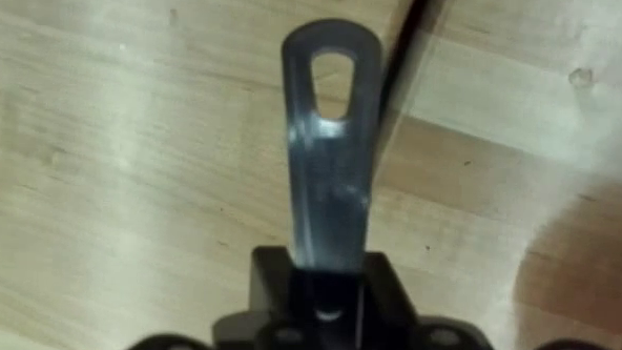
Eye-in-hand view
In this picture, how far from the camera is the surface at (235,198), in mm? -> 273 mm
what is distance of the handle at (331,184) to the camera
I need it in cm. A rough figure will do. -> 15 cm
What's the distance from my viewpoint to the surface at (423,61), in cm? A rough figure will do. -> 25 cm
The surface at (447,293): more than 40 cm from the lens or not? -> no
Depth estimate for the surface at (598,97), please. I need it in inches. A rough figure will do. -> 10 in
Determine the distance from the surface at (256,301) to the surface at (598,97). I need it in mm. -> 144 mm
